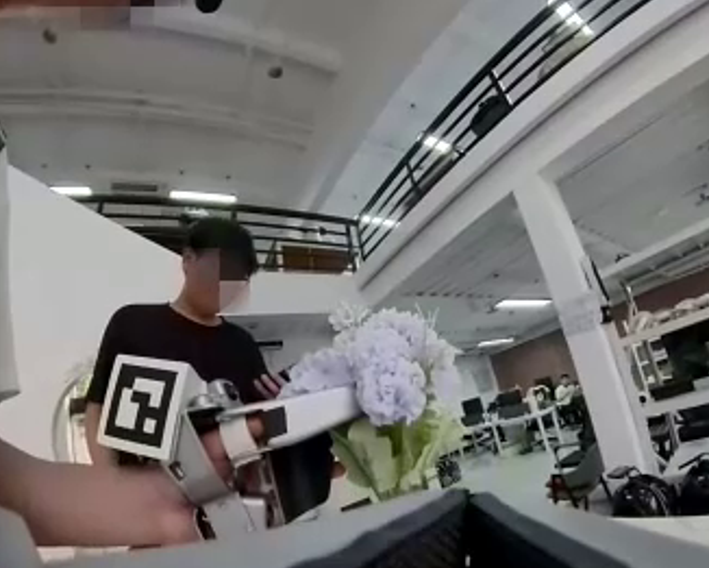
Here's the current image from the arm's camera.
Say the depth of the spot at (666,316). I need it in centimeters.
Approximately 126.4 cm.
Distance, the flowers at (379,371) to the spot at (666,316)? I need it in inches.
About 77.7 in, straight-line.
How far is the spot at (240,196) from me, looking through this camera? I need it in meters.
The camera is 7.035 m from the spot at (240,196).
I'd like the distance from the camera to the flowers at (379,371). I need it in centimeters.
Depth: 19.9 cm.
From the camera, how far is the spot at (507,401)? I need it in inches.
Depth: 191.6 in.
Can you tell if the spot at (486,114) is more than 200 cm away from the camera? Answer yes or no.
Yes.
